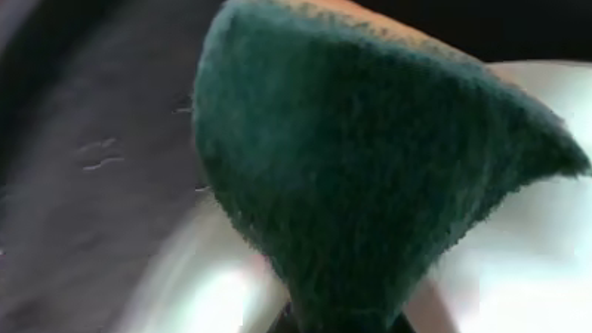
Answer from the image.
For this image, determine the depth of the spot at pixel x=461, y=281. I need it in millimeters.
~120 millimeters

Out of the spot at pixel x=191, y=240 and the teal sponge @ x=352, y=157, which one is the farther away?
the spot at pixel x=191, y=240

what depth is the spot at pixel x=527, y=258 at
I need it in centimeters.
~11.8 centimeters

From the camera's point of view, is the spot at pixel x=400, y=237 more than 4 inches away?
no

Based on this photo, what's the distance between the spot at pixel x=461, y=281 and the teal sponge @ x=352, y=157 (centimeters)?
~6.9 centimeters

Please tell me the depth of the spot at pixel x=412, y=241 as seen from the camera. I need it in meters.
~0.070 meters

